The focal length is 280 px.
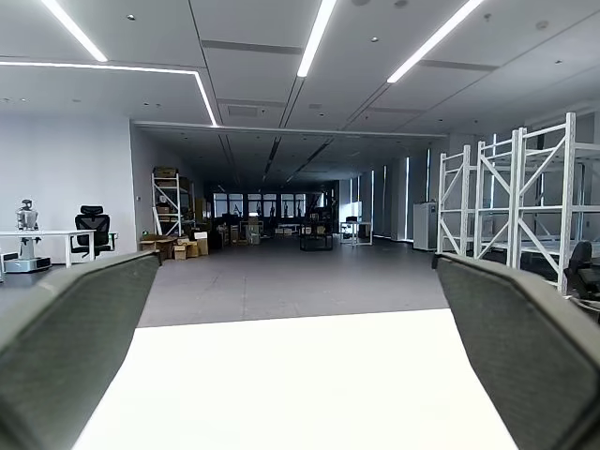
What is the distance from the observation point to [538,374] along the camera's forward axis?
5.6 centimetres

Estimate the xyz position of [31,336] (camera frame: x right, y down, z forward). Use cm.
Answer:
(-4.7, 1.7, 4.9)

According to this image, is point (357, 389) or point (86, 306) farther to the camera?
point (357, 389)

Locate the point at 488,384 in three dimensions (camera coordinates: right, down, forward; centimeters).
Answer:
(4.8, 3.7, 7.3)

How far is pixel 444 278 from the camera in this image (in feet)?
0.299

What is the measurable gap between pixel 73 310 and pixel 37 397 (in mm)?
16

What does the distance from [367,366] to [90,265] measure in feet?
1.107

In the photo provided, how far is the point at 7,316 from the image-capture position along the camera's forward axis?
0.165ft

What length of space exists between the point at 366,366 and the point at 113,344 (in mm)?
323

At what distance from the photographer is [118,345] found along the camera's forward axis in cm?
7.7

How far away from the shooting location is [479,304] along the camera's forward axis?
7.4 cm

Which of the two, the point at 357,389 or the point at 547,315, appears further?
the point at 357,389

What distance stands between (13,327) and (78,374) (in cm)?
1.8

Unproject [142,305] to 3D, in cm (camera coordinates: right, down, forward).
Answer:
(-4.9, 2.0, 9.0)

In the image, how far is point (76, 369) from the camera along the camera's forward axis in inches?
2.36

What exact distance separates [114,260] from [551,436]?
0.347 ft

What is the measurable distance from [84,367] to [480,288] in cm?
9.5

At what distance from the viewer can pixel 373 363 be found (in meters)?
0.348

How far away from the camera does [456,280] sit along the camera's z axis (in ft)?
0.278

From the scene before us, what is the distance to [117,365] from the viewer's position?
0.252 ft
